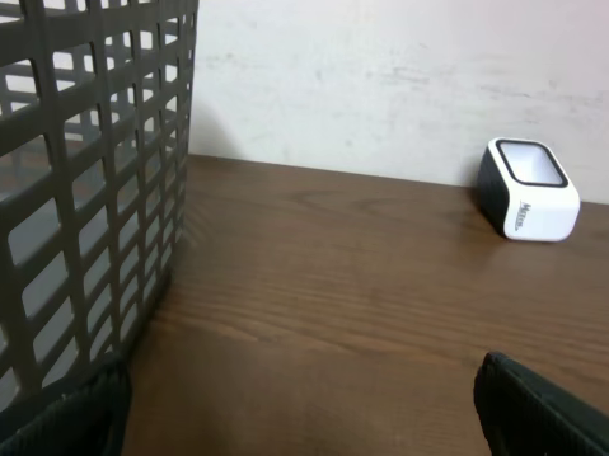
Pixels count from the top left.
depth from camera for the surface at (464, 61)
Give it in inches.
21in
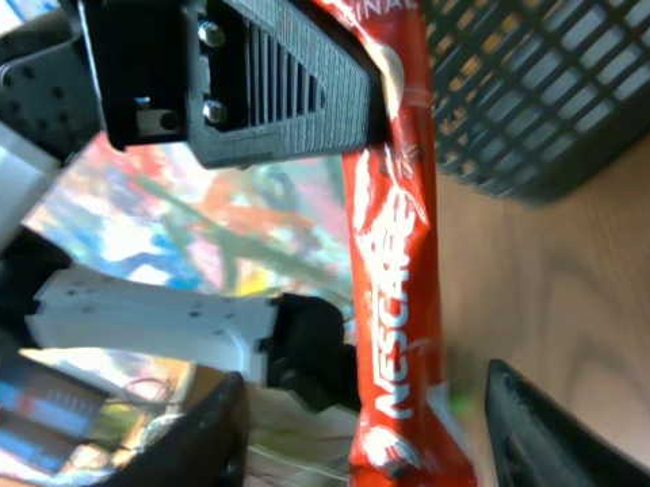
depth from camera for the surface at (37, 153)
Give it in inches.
10in
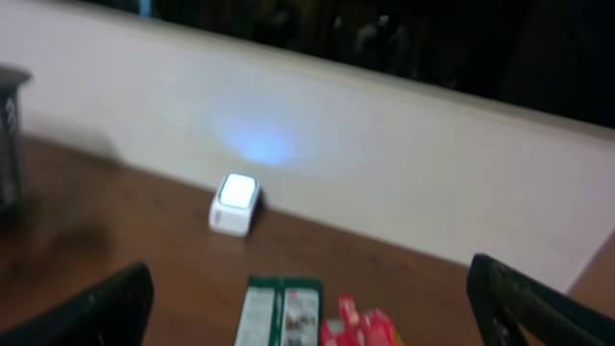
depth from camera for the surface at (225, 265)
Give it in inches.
24in
